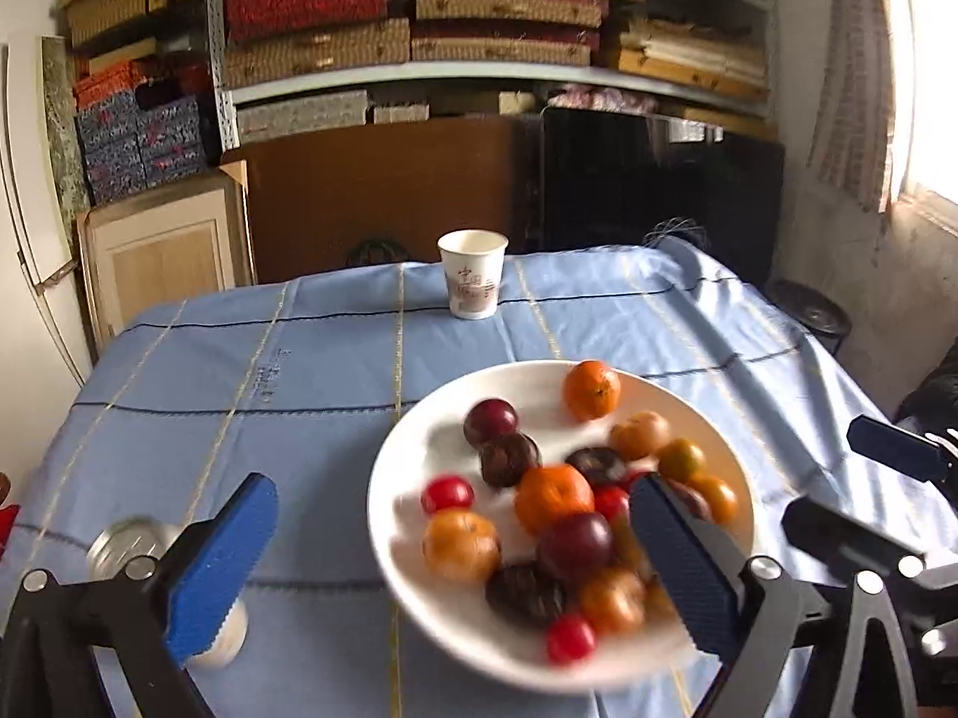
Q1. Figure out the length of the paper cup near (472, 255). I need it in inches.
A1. It's about 4.1 in long.

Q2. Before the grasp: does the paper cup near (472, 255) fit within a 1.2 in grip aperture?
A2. no

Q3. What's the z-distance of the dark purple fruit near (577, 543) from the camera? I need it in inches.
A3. The dark purple fruit near (577, 543) sits about 7.5 in away.

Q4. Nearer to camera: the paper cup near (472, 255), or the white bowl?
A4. Looks like the white bowl.

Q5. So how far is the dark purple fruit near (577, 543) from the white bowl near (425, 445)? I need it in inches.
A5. About 5.5 in.

